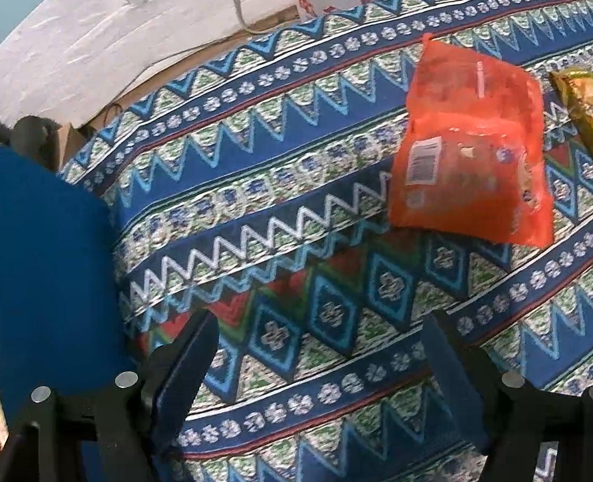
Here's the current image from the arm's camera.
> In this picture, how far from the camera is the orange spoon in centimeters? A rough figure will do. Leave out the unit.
no orange spoon in this image
